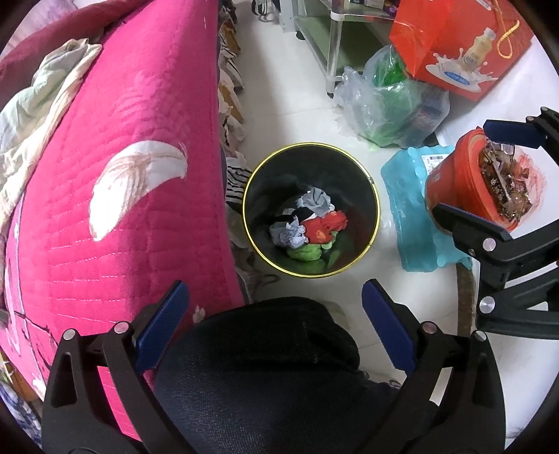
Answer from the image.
In terms of distance to the camera, between the spot at [390, 97] and the spot at [365, 165] the larger belongs to the spot at [365, 165].
Of the spot at [359, 282] and the spot at [127, 175], the one with the larger depth is the spot at [359, 282].
From the viewpoint of this photo, the spot at [178, 292] is 10.0 cm away.
The distance from the camera to the spot at [383, 309] comes out to 8.2 cm.
From the lens, the spot at [321, 51] is about 57.2 cm away.
The actual distance between the spot at [178, 292] and the spot at [359, 282] is close to 57.2 cm.
